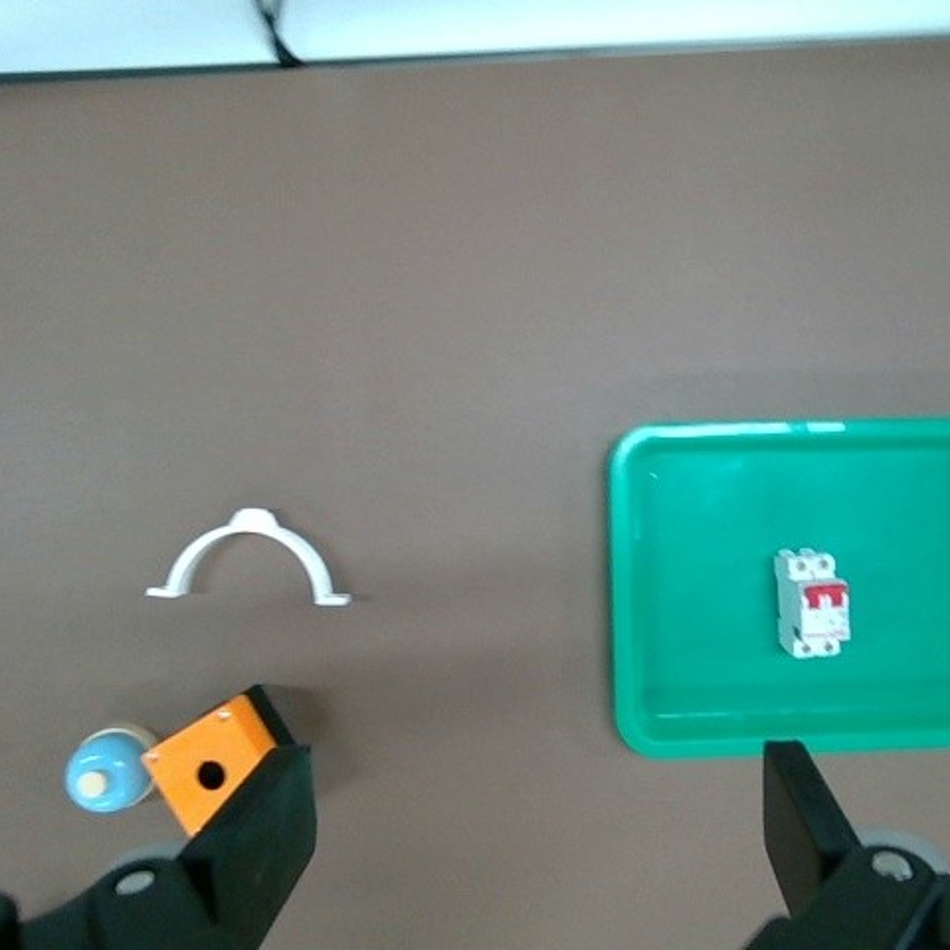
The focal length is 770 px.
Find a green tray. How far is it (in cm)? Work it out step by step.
Pixel: (911, 499)
Endpoints: (815, 423), (822, 749)
Size in the image = √((822 − 815)² + (749 − 423)²) = 326 px
Physical size ≈ 25.9 cm
Distance from the camera = focal length × physical size / size in the image = 770 × 25.9 / 326 = 61.2 cm
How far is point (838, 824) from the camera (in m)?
0.117
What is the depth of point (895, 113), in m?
0.628
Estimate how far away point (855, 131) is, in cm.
62.7
